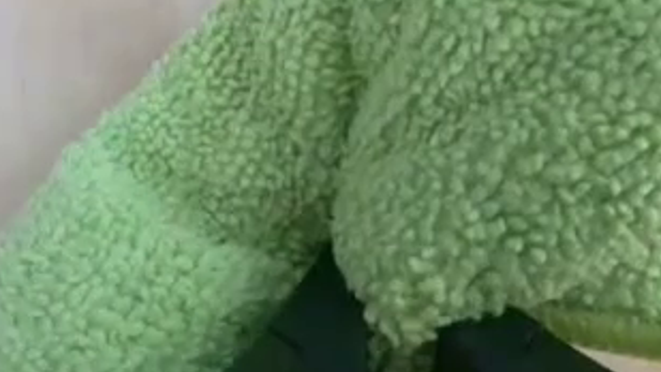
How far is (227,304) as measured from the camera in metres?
0.10

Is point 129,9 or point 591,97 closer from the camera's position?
point 591,97

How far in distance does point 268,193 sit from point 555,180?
0.04 m

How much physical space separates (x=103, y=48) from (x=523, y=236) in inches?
2.95

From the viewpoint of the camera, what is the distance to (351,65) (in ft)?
0.31

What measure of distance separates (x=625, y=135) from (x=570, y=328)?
0.082 ft

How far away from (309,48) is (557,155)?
0.116ft

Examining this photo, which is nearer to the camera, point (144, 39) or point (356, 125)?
point (356, 125)

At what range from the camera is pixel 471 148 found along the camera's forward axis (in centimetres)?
8.4

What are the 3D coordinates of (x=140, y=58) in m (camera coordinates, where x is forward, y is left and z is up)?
(0.115, 0.032, 0.021)

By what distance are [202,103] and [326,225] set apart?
0.03 m

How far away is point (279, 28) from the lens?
95 millimetres

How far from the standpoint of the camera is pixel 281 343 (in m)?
0.07

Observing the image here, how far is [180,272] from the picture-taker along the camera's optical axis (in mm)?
97

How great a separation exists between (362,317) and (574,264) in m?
0.03

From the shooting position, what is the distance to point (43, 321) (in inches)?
3.74

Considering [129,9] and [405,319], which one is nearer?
[405,319]

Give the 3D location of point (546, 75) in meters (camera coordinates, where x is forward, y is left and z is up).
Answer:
(0.083, -0.026, 0.013)

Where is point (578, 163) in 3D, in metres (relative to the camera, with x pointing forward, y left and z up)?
(0.081, -0.029, 0.003)

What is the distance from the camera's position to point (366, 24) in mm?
92

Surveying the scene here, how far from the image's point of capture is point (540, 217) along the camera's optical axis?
0.08m
